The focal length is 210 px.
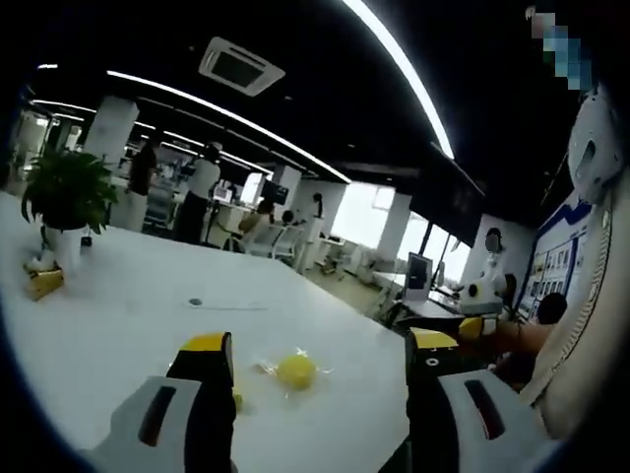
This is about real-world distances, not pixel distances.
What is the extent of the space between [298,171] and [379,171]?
9.438 ft

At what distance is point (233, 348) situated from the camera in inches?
15.70

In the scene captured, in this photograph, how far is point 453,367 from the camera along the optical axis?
2.40 inches

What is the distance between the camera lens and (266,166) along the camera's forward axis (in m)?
6.658

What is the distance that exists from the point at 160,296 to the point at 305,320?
478 millimetres

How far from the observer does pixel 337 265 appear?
495.4cm

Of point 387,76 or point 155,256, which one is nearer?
point 155,256

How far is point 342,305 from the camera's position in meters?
0.945

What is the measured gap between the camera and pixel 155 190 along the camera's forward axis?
7.788 feet

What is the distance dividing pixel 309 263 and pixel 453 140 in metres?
3.732

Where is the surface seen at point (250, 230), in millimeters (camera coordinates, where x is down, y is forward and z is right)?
(-82, 2519, -858)

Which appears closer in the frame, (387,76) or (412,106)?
(387,76)

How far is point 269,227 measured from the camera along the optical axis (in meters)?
2.550

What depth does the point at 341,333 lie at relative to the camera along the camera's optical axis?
66.2cm

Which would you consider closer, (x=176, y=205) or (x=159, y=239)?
(x=159, y=239)

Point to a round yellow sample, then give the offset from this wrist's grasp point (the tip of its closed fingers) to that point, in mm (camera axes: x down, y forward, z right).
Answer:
(295, 371), offset (221, 233, -44)

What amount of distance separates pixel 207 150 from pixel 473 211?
2.968 meters

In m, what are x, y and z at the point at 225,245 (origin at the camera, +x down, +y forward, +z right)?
(0.128, 2.693, -1.291)
